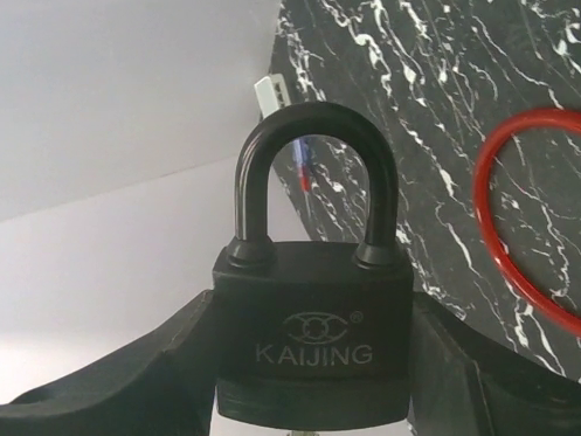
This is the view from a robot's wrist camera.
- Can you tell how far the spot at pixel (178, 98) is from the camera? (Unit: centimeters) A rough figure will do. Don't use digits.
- seventy-eight centimetres
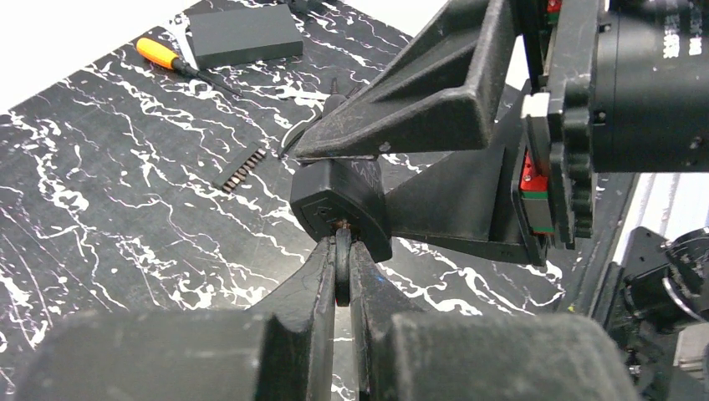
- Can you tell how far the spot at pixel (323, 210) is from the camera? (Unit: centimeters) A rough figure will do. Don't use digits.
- fourteen centimetres
